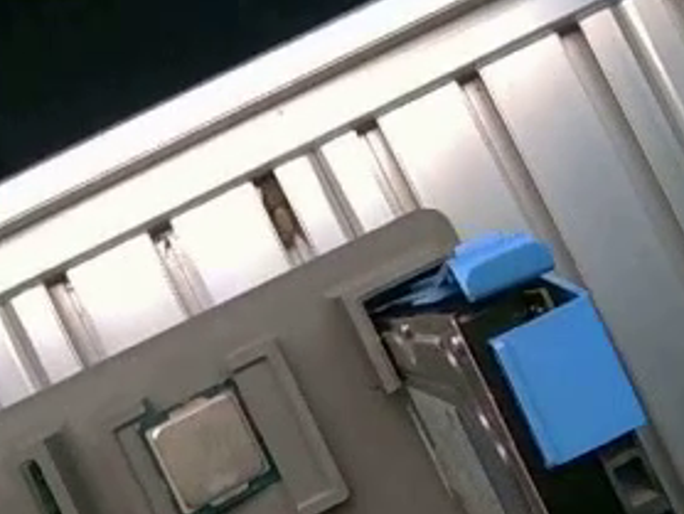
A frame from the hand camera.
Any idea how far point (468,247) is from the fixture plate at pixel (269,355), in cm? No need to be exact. Roughly 14 cm in a straight line.
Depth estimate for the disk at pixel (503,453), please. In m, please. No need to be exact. Approximately 0.19 m.
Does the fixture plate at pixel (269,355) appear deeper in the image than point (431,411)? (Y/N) Y.
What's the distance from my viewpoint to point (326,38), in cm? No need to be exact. I'd say 34 cm.
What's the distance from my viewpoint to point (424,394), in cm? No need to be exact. I'd estimate 27 cm.
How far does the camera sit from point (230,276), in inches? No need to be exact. Estimated at 13 in.
